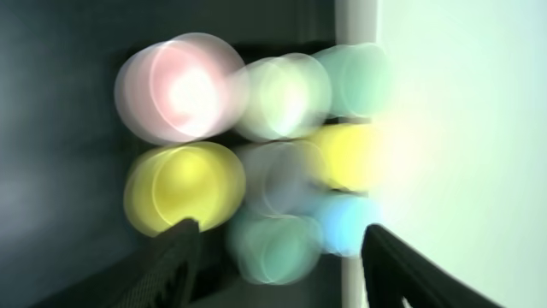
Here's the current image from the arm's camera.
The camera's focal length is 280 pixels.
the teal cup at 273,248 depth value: 12.1 in
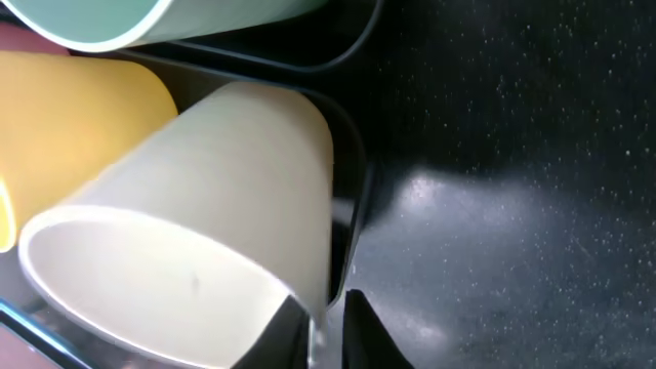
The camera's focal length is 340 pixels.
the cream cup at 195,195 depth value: 3.0 in
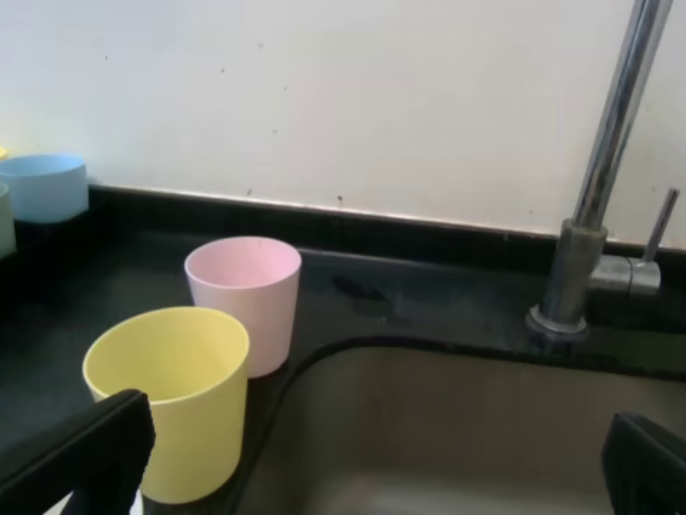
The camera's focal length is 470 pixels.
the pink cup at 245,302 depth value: 11.9 in
